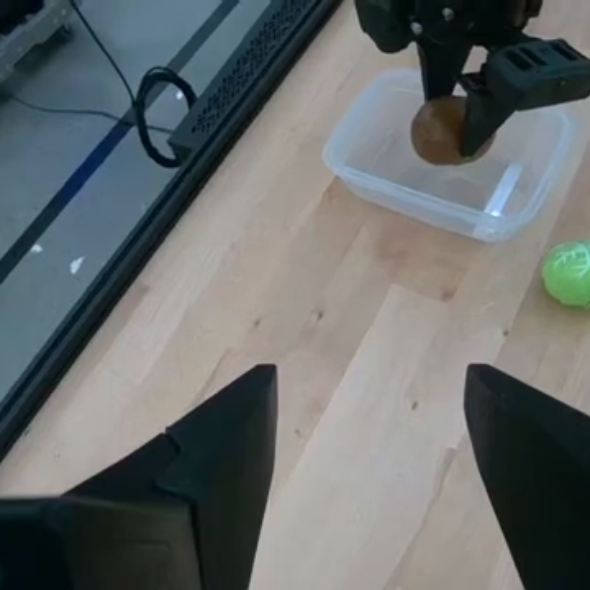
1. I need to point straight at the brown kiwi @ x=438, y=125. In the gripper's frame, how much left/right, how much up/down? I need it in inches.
2.7 inches to the right / 1.7 inches up
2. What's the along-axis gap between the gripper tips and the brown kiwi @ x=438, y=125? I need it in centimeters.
approximately 30.8 centimeters
